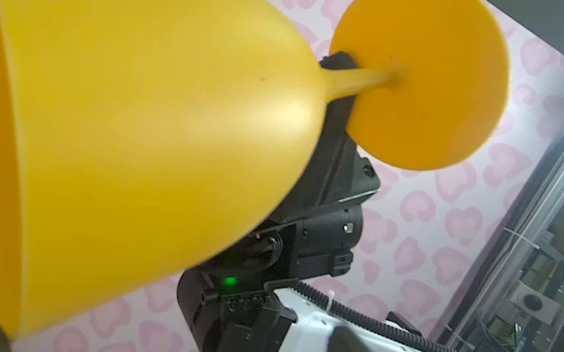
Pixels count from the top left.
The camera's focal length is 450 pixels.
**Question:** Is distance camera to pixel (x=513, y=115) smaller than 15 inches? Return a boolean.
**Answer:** false

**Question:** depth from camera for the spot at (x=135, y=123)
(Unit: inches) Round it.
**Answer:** about 3 inches

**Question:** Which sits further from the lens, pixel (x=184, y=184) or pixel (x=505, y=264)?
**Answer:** pixel (x=505, y=264)

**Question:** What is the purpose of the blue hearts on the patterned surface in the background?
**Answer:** The hearts on the patterned surface are pink, not blue, and appear to be decorative.

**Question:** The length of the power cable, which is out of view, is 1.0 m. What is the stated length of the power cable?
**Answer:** The stated length of the power cable is 1.0 m.

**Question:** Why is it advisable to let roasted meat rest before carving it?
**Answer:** Resting allows the juices to redistribute, so that less liquid is lost when the meat is carved.

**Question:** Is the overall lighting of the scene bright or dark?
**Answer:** Bright

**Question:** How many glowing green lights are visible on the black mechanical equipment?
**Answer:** There is one glowing green light visible on the black equipment.

